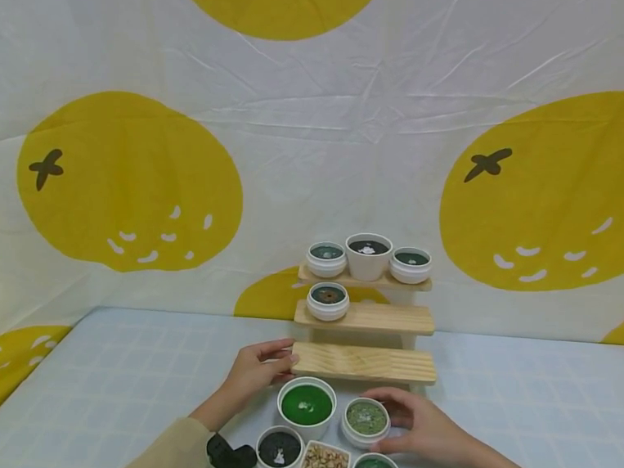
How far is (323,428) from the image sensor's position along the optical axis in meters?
0.503

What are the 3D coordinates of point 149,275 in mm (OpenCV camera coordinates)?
(-286, 82, 657)

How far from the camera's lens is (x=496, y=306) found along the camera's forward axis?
63.8 cm

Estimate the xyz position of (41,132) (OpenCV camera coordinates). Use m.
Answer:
(-0.355, -0.148, 0.483)

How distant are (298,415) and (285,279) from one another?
243mm

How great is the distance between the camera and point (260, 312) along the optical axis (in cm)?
70.3

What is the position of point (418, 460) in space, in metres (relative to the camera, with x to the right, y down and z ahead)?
(0.122, 0.291, 0.446)

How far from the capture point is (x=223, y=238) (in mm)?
613

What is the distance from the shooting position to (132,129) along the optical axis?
1.638ft

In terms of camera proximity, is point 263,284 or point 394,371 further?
point 263,284

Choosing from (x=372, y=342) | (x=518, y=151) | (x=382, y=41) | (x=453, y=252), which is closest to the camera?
(x=382, y=41)

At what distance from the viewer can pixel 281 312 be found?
70.0cm

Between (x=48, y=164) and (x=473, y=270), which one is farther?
(x=473, y=270)

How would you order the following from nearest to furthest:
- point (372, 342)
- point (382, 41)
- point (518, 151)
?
point (382, 41) < point (518, 151) < point (372, 342)

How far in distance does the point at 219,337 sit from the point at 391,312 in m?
0.297

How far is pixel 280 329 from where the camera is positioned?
69.7 cm

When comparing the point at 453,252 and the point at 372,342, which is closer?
the point at 453,252

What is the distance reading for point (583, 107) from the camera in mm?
452

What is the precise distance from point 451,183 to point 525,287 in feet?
0.779

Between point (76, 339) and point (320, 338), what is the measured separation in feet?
1.369

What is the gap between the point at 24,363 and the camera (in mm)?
566

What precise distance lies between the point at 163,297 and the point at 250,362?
0.262 metres

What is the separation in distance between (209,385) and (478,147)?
0.535 m
